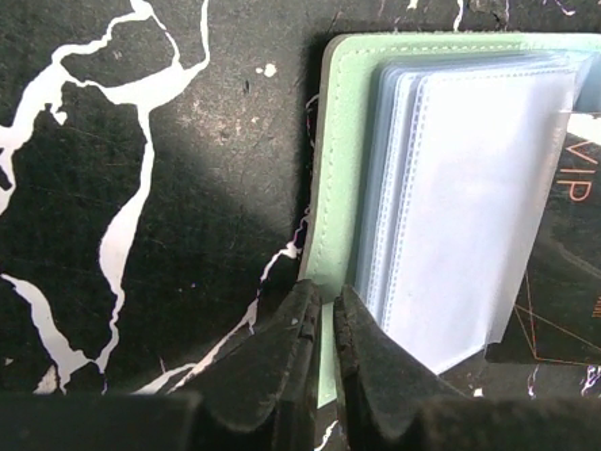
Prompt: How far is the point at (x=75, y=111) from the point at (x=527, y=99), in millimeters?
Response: It comes to 104 millimeters.

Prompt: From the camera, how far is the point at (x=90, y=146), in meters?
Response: About 0.112 meters.

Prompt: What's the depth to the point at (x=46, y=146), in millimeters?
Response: 109 millimeters.

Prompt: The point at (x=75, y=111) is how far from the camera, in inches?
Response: Depth: 4.3 inches.

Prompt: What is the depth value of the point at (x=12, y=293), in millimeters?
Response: Looks like 118 millimeters.

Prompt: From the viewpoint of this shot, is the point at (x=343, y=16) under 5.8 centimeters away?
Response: no

